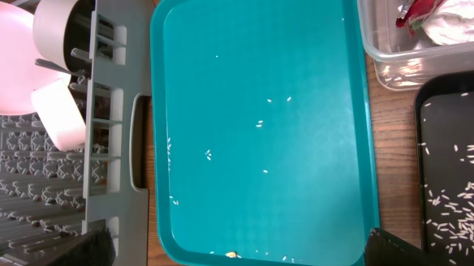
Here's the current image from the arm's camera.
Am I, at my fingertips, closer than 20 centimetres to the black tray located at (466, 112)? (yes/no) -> No.
